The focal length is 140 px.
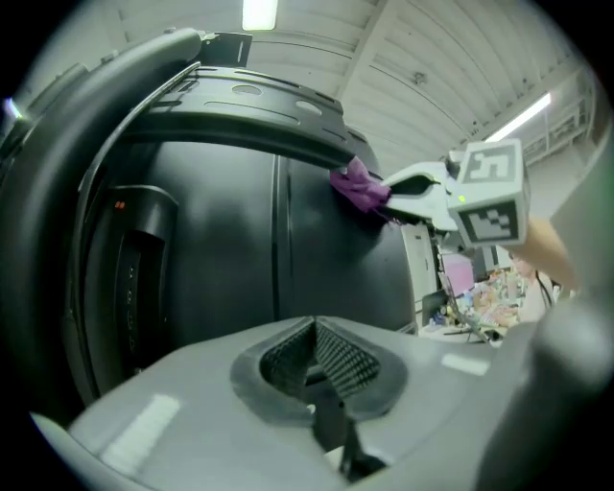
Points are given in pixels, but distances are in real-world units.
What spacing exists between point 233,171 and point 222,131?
8.7cm

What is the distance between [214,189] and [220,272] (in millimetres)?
100

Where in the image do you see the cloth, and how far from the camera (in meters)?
[360,183], 0.196 meters

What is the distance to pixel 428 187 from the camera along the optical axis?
16.1cm

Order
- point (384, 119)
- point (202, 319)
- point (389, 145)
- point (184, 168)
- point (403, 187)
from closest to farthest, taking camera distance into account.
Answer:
point (202, 319) → point (184, 168) → point (403, 187) → point (384, 119) → point (389, 145)

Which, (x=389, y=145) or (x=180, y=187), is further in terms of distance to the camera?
(x=389, y=145)

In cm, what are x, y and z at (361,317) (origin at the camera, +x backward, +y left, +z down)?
(-18.1, -7.1, 10.1)

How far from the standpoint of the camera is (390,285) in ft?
0.72

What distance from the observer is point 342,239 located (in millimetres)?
204

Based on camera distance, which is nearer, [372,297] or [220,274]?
[220,274]

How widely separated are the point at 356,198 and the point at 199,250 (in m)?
0.21

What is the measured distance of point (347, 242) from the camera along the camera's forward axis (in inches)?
8.13

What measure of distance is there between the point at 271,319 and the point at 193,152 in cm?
24.1

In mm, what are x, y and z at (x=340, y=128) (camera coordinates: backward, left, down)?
(-126, -32, -121)

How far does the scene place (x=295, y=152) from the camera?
11.5 centimetres

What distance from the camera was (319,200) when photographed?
0.681 ft

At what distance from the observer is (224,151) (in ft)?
0.55

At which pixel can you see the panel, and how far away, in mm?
[241, 249], 147 mm

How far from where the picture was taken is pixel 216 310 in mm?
121
